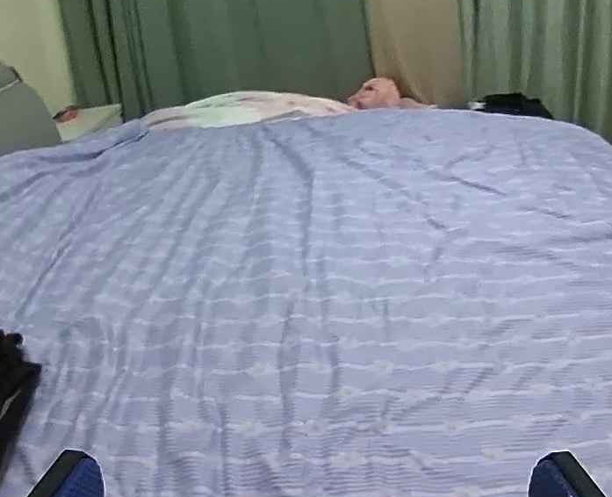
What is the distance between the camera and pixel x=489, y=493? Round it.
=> 53cm
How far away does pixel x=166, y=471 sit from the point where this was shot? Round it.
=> 59cm
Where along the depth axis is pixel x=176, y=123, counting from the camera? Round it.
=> 184cm
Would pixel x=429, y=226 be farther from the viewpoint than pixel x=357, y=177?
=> No
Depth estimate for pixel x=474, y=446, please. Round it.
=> 59cm
